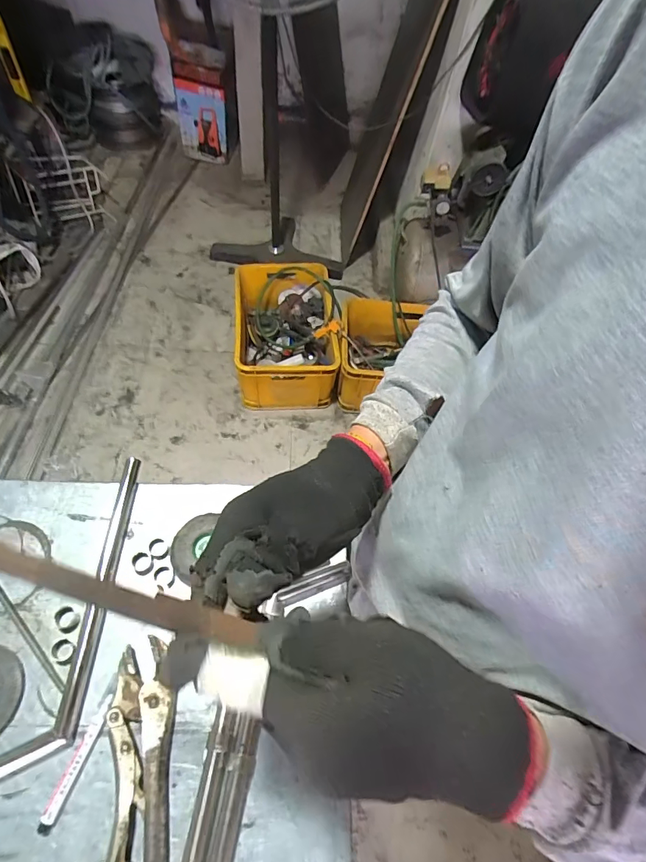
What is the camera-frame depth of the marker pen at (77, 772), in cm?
40.9
